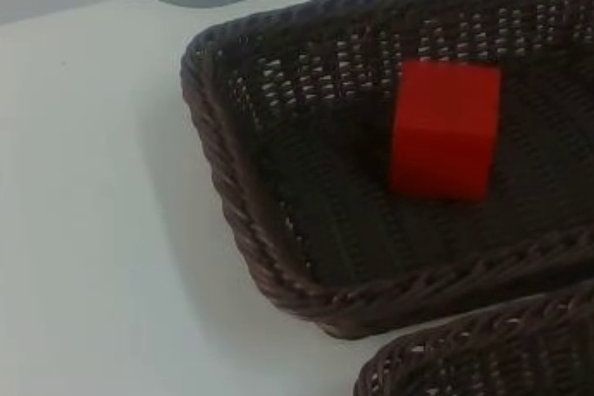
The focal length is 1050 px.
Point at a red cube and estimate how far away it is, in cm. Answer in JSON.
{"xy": [448, 102], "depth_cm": 51.8}
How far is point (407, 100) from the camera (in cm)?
51.9
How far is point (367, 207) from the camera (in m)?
0.547
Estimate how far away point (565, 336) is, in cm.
46.3
